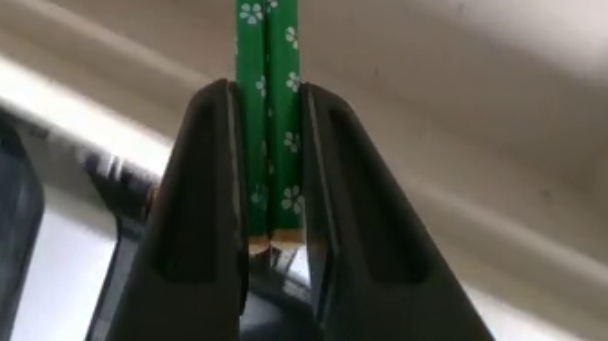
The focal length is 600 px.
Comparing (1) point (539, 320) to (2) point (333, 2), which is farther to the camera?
(2) point (333, 2)

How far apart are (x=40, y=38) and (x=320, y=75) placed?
0.181m

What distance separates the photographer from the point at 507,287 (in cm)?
24.3

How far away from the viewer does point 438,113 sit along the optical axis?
1.244ft

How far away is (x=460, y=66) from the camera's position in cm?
37.0

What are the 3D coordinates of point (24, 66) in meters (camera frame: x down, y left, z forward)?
(-0.041, 0.111, 0.222)

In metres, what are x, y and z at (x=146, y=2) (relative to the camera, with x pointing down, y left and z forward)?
(-0.099, 0.094, 0.336)

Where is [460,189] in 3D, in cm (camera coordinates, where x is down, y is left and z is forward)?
(0.8, -6.7, 27.3)

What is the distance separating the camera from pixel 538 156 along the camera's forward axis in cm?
38.1

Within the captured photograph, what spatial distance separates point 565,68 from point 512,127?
4.5 cm

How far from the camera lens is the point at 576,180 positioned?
0.378m

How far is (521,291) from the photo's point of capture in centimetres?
24.6

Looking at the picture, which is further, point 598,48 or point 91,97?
point 598,48

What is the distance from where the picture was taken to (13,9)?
0.806ft

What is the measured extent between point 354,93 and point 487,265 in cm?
15.3

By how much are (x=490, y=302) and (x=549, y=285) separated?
3.4cm

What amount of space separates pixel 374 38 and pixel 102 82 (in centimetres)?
18.8

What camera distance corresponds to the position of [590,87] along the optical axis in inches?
14.35

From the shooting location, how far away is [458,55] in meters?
0.368

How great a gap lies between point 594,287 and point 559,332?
0.101 feet
